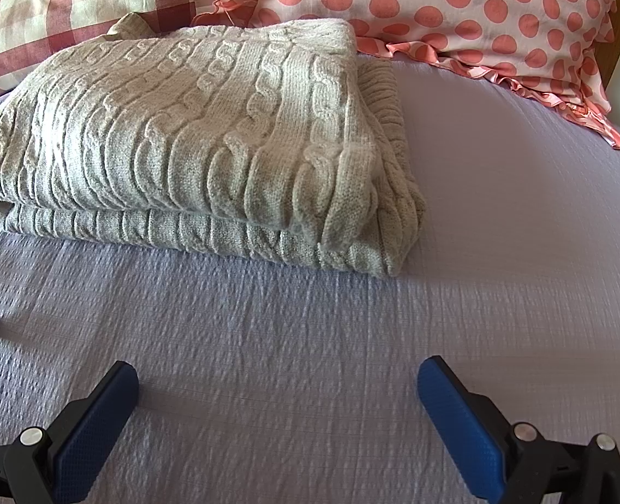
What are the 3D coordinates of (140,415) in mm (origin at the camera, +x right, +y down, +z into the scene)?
(-57, 56, 95)

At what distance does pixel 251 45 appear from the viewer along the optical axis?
152 millimetres

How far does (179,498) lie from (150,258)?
0.317 ft

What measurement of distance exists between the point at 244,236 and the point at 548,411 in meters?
0.147

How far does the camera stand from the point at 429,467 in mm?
93

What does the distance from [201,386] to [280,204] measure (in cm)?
6.6

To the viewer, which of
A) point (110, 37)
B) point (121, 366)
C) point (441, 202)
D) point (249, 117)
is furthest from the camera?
point (110, 37)

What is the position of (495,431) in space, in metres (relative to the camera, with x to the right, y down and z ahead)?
(0.048, 0.043, 0.066)

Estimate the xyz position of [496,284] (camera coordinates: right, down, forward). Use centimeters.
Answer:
(8.6, 1.4, 13.7)

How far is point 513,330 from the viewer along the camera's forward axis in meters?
0.125

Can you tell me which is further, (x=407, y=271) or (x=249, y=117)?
(x=407, y=271)

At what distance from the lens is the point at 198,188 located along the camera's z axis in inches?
3.98

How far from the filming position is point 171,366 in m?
0.107

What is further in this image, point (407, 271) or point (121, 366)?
point (407, 271)

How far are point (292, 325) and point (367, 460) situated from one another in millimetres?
55

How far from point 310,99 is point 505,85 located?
291 mm

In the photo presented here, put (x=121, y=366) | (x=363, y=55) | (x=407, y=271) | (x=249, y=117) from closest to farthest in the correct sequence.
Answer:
(x=121, y=366)
(x=249, y=117)
(x=407, y=271)
(x=363, y=55)

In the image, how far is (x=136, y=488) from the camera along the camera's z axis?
0.262 ft

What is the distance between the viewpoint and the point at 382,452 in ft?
0.314

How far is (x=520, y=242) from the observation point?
154mm

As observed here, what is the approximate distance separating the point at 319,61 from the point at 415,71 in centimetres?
18.0

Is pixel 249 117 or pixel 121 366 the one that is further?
pixel 249 117

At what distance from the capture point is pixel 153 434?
3.62 inches
